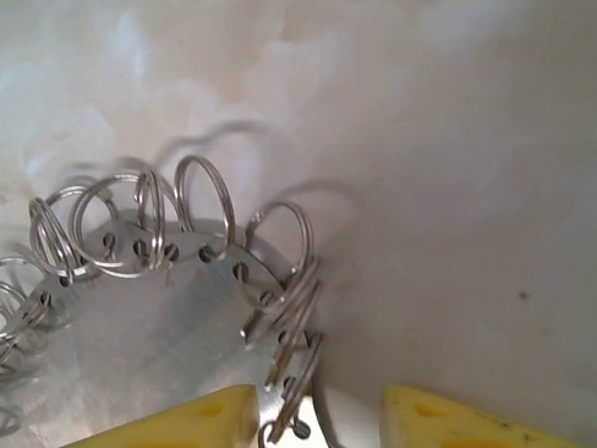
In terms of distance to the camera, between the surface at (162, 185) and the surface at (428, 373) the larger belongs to the surface at (162, 185).
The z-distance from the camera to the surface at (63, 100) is 131 mm.
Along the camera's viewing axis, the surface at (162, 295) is 119 mm out.
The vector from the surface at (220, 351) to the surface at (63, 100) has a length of 79 mm.
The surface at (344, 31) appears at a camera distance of 97 mm.
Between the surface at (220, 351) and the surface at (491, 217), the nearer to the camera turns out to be the surface at (491, 217).
